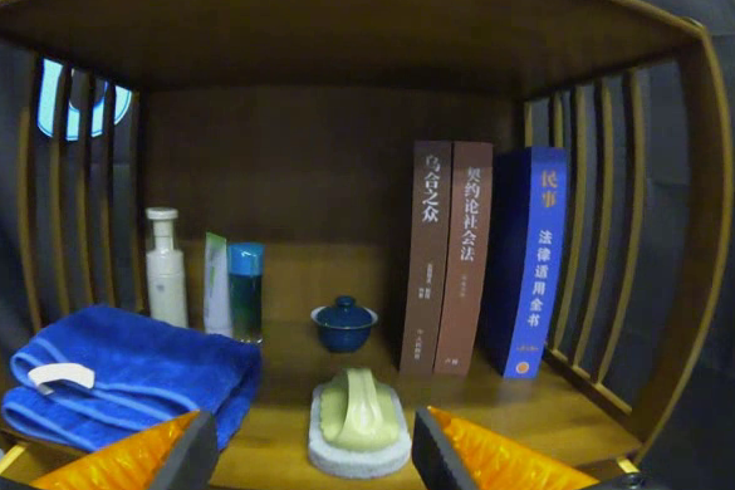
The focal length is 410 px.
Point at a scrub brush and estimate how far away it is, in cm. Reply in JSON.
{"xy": [358, 426], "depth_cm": 25.6}
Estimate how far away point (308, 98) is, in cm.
51.3
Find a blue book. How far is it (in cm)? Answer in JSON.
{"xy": [530, 256], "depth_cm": 36.2}
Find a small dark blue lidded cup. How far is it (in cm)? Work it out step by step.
Position in the image: (344, 322)
Edges: (318, 340), (372, 310)
Size in the image = √((372 − 318)² + (340 − 310)²) = 62 px
Actual size ≈ 7.2 cm
Distance from the camera = focal length × actual size / size in the image = 410 × 7.2 / 62 = 47.6 cm
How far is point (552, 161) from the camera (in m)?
0.345
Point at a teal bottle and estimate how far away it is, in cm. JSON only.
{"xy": [246, 290], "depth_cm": 44.2}
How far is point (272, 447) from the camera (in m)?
0.280
